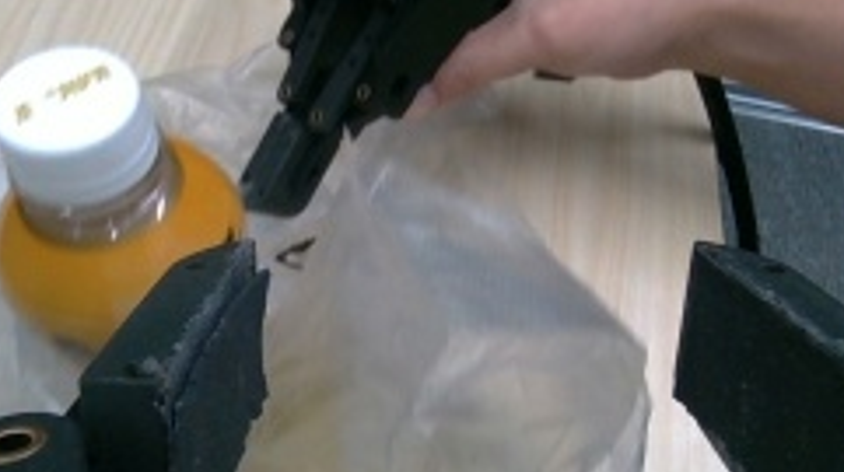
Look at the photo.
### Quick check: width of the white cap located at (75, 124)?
28 millimetres.

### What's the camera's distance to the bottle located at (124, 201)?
160 millimetres.

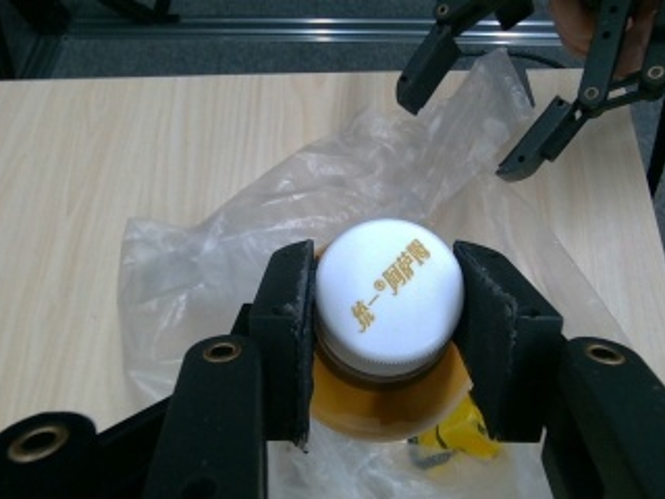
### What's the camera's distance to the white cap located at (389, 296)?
89 millimetres.

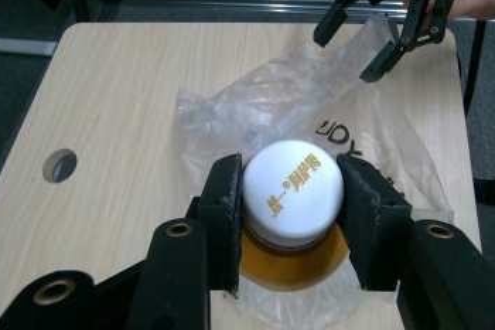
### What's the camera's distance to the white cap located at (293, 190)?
89 millimetres.

